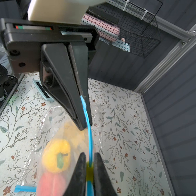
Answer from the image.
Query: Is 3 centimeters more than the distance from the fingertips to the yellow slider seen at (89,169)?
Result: yes
